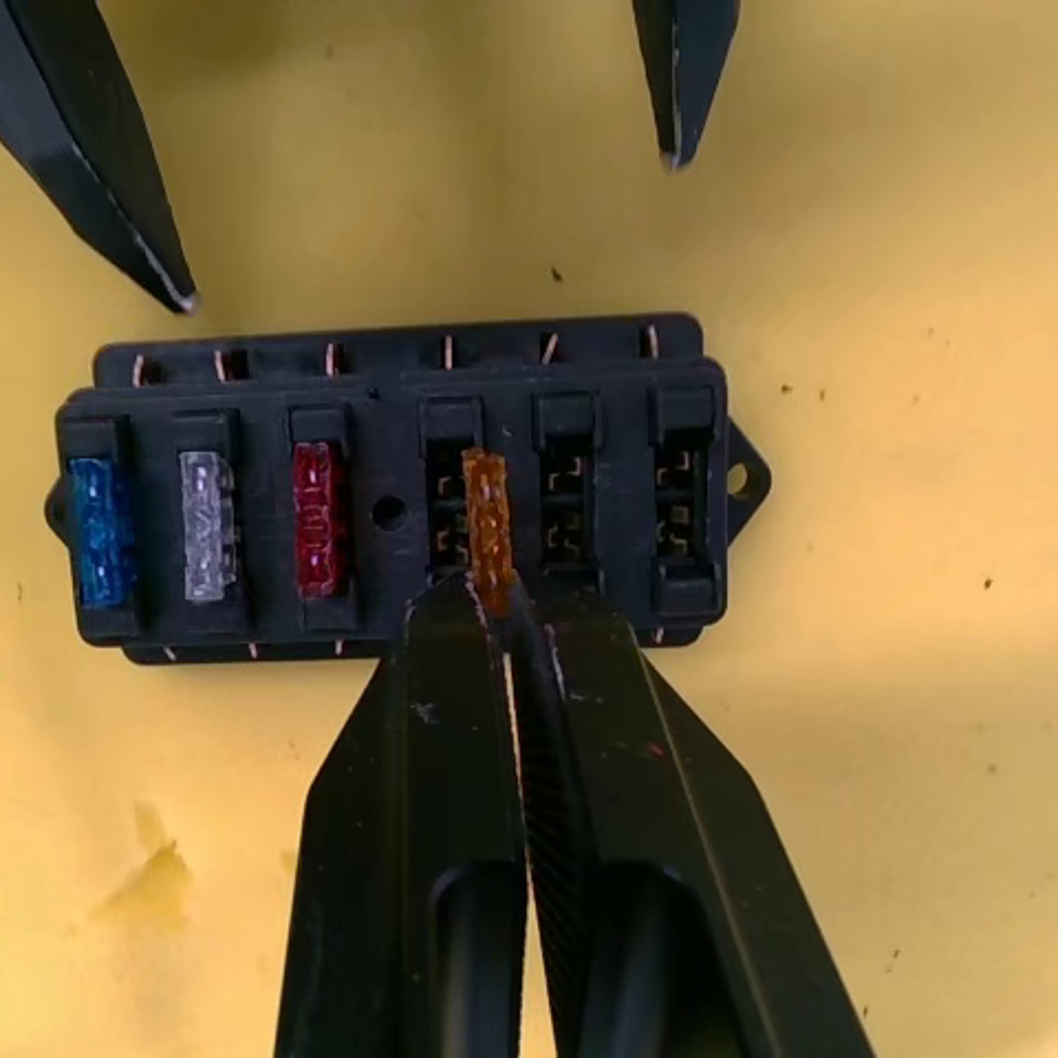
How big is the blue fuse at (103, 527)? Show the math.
Physical size ≈ 2.0 cm
Edge pixels: (98, 459), (109, 607)
Size in pixels = √((109 − 98)² + (607 − 459)²) = 148 px
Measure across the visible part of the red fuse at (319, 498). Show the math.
Physical size ≈ 2.0 cm
Edge pixels: (318, 443), (323, 595)
Size in pixels = √((323 − 318)² + (595 − 443)²) = 152 px
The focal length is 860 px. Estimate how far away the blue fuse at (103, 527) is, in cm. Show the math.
Distance from the camera = focal length × physical size / size in pixels = 860 × 2.0 / 148 = 11.6 cm
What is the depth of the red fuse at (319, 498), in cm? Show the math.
Distance from the camera = focal length × physical size / size in pixels = 860 × 2.0 / 152 = 11.3 cm
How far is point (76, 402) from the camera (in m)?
0.11
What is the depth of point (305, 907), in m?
0.06
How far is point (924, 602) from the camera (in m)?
0.14
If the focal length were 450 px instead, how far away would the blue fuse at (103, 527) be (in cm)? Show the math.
Distance from the camera = focal length × physical size / size in pixels = 450 × 2.0 / 148 = 6.1 cm
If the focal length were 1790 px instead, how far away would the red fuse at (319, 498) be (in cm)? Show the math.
Distance from the camera = focal length × physical size / size in pixels = 1790 × 2.0 / 152 = 23.6 cm
